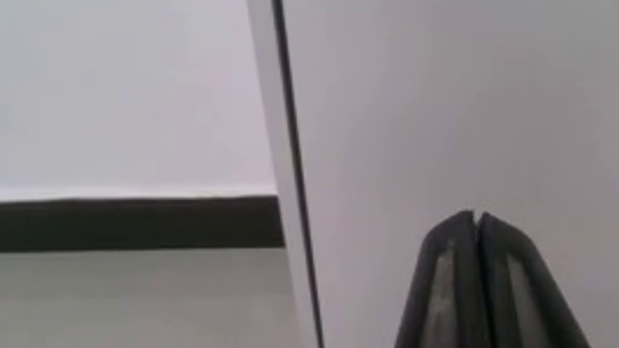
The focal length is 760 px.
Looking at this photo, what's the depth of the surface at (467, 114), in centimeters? roughly 28.2 centimeters
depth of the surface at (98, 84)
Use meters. roughly 0.581 meters
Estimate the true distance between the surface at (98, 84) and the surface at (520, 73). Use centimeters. roughly 38.5 centimeters
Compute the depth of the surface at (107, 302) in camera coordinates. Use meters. roughly 0.656 meters
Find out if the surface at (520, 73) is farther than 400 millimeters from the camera no
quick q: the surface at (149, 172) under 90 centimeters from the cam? yes
